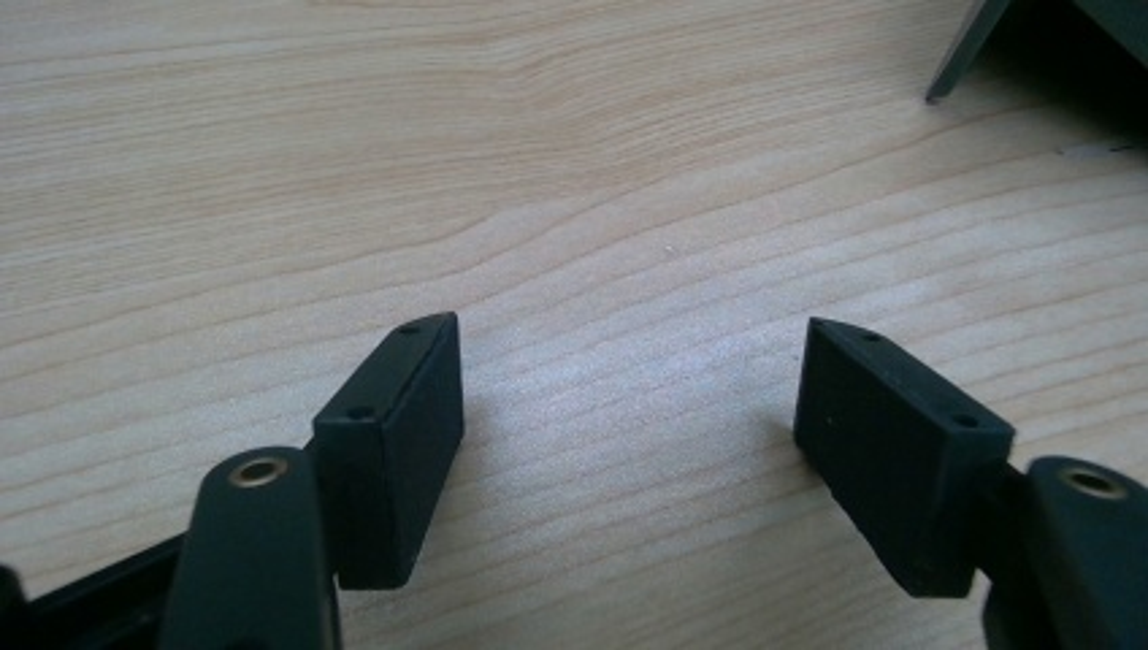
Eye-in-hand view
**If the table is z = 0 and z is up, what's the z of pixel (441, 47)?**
Its height is 0.0 centimetres.

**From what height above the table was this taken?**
It's 10.4 centimetres up.

